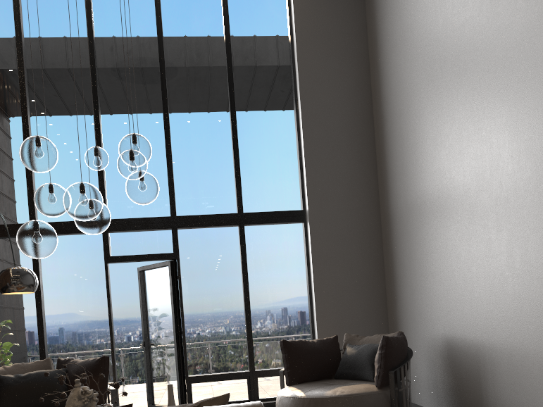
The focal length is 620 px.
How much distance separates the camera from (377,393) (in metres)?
5.53

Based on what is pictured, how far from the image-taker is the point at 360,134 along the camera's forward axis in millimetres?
8312

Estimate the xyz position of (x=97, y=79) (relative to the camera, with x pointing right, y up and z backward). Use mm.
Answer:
(-2194, 1530, -8290)

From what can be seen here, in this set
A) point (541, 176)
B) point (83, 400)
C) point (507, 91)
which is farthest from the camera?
point (507, 91)

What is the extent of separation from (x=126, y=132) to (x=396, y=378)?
4683 millimetres

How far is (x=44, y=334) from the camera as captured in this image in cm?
752

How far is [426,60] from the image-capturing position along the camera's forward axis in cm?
654

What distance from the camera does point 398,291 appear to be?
748 cm

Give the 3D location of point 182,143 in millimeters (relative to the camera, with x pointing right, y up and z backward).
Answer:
(-1152, 753, -8284)

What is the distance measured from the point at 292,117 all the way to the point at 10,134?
356 centimetres

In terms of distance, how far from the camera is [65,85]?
8.25 meters

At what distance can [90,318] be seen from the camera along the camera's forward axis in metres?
7.72

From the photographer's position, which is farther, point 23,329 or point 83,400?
point 23,329

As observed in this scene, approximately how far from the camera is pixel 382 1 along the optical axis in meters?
7.92

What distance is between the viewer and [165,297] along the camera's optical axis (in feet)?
26.5

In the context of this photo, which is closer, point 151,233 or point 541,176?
point 541,176

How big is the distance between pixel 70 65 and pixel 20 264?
258cm

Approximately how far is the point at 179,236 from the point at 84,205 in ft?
13.9

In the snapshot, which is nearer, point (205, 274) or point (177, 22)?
point (205, 274)

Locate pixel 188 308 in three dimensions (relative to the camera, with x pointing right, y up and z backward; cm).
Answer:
(-108, -135, -788)

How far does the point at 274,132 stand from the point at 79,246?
2.92m

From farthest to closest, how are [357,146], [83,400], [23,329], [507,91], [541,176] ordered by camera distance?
[357,146] > [23,329] > [507,91] > [541,176] > [83,400]

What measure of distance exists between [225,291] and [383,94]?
3154 mm
